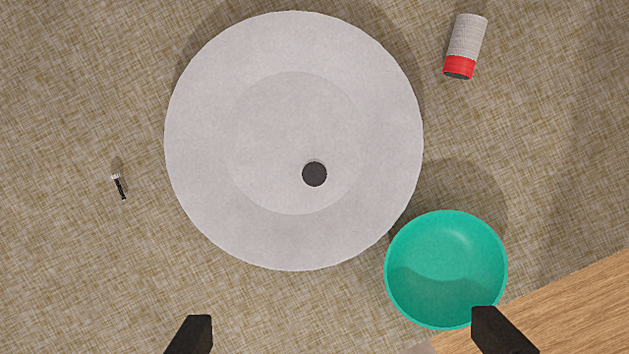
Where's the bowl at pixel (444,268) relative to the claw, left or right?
Right.
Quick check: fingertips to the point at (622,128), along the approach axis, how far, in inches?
10.8 in.
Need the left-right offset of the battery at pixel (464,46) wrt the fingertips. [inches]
Right 4.7 in.
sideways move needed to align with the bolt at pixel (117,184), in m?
Left 0.187 m.
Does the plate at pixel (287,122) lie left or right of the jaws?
Left.
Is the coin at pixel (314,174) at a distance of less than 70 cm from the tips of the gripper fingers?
Yes.
